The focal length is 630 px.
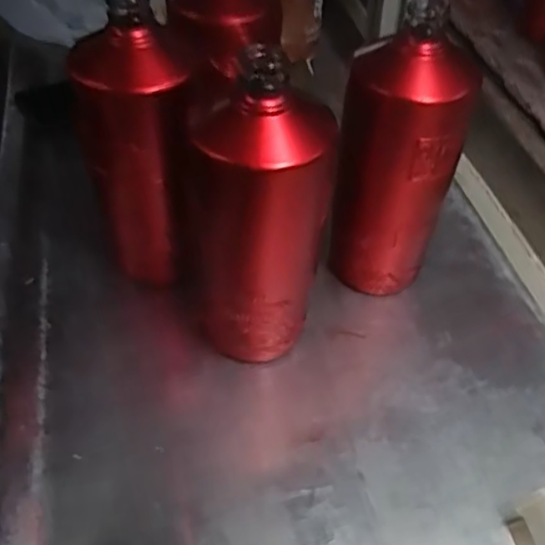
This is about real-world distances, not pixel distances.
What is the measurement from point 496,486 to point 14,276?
37.8cm

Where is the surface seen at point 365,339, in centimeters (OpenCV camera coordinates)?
(6.9, 5.0, 46.7)

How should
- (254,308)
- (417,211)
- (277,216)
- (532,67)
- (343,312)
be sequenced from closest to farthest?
(277,216), (254,308), (417,211), (343,312), (532,67)

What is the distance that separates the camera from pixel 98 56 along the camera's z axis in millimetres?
411

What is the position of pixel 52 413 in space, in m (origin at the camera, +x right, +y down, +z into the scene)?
(-0.145, 0.093, 0.416)

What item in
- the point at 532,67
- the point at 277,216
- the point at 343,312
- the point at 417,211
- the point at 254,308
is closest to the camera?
the point at 277,216

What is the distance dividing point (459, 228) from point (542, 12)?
32.6 centimetres

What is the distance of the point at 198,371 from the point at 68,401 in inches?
3.48

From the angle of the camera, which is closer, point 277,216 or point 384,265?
point 277,216

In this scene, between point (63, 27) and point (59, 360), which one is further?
point (63, 27)

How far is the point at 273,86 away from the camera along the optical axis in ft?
1.055

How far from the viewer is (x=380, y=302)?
0.492 m

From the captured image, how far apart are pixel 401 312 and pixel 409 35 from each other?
20.4 cm

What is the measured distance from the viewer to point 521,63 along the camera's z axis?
0.708 m

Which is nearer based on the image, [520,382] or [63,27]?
[520,382]

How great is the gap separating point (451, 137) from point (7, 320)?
0.331 meters

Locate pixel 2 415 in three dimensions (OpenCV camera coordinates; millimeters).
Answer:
(-175, 93, 408)

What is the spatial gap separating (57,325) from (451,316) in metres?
0.298

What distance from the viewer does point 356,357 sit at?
45.8 cm

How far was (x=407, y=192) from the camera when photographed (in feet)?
1.367

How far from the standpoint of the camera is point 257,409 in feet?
1.396

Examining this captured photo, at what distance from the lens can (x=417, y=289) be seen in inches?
19.70

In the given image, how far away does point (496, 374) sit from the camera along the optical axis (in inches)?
17.80
